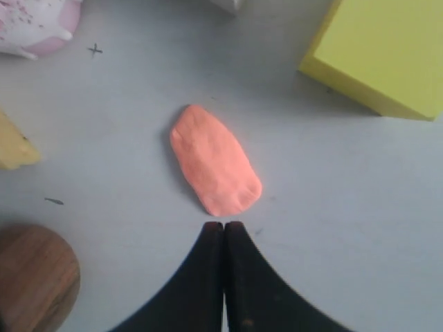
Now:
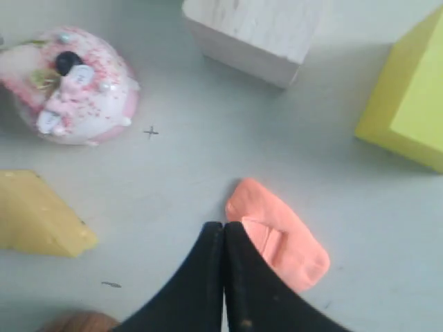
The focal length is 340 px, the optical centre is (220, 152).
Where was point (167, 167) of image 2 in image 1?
[110, 88]
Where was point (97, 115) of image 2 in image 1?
[30, 21]
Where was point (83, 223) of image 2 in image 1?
[25, 138]
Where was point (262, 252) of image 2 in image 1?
[199, 177]
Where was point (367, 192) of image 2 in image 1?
[305, 127]
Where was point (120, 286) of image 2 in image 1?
[62, 203]
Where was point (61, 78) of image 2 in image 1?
out of view
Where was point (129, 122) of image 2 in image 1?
[69, 36]
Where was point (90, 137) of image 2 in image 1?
[25, 47]
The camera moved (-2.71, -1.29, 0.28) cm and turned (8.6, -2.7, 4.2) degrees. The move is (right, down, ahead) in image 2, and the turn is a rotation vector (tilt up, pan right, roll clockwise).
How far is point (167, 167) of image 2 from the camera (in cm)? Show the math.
In image 1: (110, 88)
Lens distortion: small
Without the rotation = (110, 88) rotated by (-8.6, 2.7, -4.2) degrees = (127, 148)
Shift in x = 127 - 167 = -40 px
Pixels from centre = 127 - 220 = -93 px
Depth = (focal length * move right - pixels from centre * move ahead) / shift = (340 * (-2.71) - (-93) * 0.28) / (-40) = (-921.4 - (-26.04)) / (-40) = -895.36 / (-40) = 22.4 cm
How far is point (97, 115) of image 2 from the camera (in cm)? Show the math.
In image 1: (30, 21)
Lens distortion: small
Without the rotation = (30, 21) rotated by (-8.6, 2.7, -4.2) degrees = (51, 92)
Shift in x = 51 - 97 = -46 px
Pixels from centre = 51 - 220 = -169 px
Depth = (focal length * move right - pixels from centre * move ahead) / shift = (340 * (-2.71) - (-169) * 0.28) / (-46) = (-921.4 - (-47.32)) / (-46) = -874.08 / (-46) = 19.0 cm
